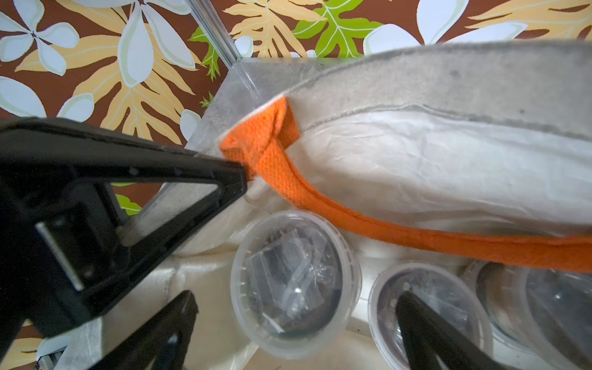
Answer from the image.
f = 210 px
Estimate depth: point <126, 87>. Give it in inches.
Depth: 15.9 in.
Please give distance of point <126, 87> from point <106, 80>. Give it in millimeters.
It comes to 31 mm.
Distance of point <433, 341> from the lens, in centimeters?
Roughly 7.0 cm.
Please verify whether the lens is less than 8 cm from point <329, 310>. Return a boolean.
false
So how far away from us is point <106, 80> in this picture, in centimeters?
The depth is 37.8 cm.
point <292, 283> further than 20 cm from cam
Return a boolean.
false
